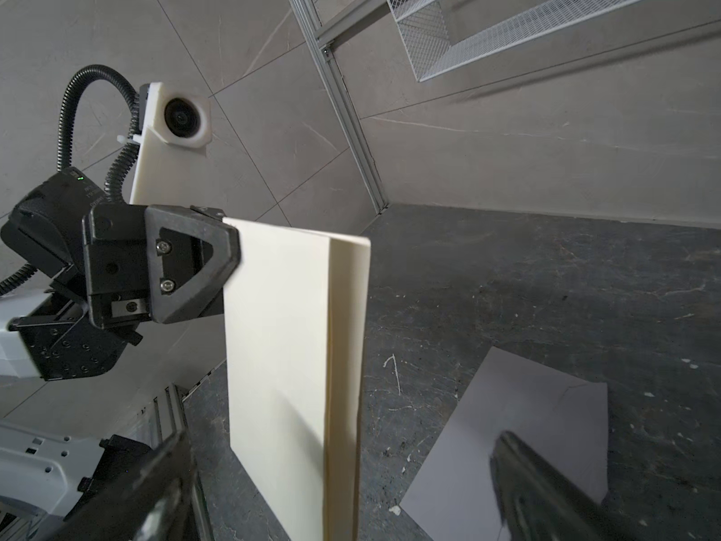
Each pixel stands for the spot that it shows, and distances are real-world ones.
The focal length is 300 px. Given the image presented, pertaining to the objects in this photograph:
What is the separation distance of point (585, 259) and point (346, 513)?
0.500 meters

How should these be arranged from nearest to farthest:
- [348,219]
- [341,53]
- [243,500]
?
[243,500] → [341,53] → [348,219]

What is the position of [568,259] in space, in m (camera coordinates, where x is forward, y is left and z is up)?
(0.482, -0.316, 0.016)

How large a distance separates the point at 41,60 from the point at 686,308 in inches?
38.28

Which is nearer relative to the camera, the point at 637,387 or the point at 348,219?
the point at 637,387

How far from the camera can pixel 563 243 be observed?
1.666 feet

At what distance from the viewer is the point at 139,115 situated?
17.8cm

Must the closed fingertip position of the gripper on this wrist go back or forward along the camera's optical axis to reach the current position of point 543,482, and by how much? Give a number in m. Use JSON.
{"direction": "back", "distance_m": 0.022}

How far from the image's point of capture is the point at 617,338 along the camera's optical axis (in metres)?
0.370

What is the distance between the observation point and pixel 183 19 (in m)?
0.577

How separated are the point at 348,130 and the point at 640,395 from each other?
2.530 feet

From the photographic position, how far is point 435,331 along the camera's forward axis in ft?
1.589

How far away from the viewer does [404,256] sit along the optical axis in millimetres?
666

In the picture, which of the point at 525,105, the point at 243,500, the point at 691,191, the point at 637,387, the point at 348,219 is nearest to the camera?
the point at 637,387

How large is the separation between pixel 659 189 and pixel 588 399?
32.9 centimetres

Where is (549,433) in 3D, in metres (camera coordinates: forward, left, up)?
(0.328, -0.195, -0.159)

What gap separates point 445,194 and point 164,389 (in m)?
0.796

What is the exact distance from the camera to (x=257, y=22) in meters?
0.658

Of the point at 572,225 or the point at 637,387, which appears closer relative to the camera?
the point at 637,387

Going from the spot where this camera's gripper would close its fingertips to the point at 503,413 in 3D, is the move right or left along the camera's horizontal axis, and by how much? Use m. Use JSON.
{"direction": "right", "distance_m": 0.170}

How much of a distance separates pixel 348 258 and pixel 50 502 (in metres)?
0.472

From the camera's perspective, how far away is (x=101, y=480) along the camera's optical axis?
35.2 cm

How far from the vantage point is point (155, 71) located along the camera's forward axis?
1.856 feet

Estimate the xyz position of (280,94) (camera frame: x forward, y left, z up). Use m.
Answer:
(0.718, 0.194, 0.395)

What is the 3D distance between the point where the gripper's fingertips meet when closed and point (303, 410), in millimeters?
26

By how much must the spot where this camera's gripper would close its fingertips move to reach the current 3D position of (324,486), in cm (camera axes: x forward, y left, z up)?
(1.5, 0.7, -2.3)

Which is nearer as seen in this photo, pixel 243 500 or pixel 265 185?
pixel 243 500
